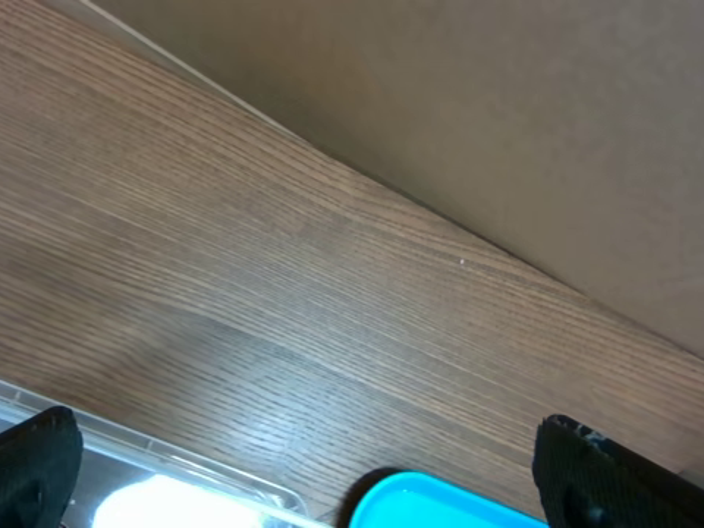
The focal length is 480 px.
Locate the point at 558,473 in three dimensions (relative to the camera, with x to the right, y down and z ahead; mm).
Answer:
(38, 39, 91)

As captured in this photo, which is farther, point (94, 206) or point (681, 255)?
point (681, 255)

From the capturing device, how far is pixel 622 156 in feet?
1.022

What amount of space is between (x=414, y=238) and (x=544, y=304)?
143 mm

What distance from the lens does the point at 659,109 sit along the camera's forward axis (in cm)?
27.3

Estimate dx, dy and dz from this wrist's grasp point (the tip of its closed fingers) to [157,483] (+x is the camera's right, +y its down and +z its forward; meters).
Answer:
(-0.114, 0.106, 0.197)

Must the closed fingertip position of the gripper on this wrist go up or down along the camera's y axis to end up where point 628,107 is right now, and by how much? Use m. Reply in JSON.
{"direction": "up", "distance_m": 0.121}

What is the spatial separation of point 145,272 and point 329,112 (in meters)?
0.188

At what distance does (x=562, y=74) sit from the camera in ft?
0.901

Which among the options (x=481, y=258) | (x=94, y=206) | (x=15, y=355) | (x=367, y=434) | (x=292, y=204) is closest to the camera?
(x=15, y=355)

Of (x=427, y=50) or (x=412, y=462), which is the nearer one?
(x=427, y=50)

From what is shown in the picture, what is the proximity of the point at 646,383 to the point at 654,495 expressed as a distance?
48.5 cm

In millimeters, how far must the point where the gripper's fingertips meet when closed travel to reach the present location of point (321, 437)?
268

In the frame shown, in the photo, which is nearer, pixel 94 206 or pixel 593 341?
pixel 94 206

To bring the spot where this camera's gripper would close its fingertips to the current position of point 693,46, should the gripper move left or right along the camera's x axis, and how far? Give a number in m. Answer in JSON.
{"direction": "right", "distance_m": 0.169}

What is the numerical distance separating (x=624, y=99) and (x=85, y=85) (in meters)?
0.361

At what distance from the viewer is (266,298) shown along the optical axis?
356 mm

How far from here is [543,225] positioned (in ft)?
1.329

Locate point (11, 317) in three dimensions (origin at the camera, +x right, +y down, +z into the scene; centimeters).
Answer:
(-21.9, 3.5, 28.6)

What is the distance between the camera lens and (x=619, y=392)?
0.466 meters

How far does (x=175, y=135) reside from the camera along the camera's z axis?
1.185ft

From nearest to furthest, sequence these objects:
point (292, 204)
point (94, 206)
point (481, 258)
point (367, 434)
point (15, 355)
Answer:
point (15, 355) < point (94, 206) < point (367, 434) < point (292, 204) < point (481, 258)

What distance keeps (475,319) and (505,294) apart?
1.65 inches

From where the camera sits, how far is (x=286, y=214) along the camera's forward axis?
38.1 centimetres

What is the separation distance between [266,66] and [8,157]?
0.196 metres

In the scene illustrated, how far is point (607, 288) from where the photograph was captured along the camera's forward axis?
456 mm

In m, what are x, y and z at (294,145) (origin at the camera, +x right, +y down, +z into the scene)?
(-0.049, -0.099, 0.399)
